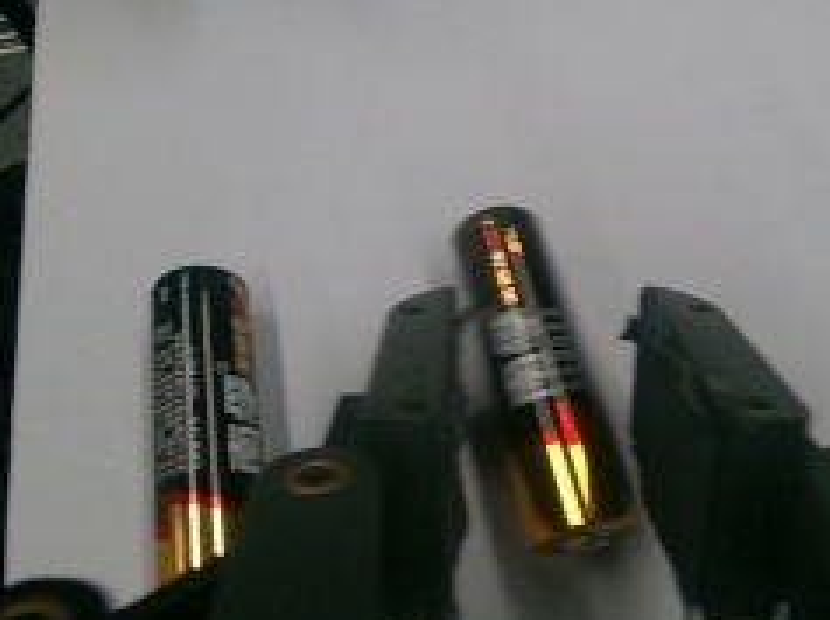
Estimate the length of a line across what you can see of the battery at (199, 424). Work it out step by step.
Physical span ≈ 1.3 cm
Edges: (157, 425), (258, 423)
Span in pixels = √((258 - 157)² + (425 - 423)²) = 101 px
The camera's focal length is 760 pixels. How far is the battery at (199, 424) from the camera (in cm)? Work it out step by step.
Depth = focal length · physical span / span in pixels = 760 · 1.3 / 101 = 9.8 cm
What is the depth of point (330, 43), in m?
0.153
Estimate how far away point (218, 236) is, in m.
0.130
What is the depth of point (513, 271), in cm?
10.0
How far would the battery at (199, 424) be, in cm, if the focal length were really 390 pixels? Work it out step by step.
Depth = focal length · physical span / span in pixels = 390 · 1.3 / 101 = 5.0 cm
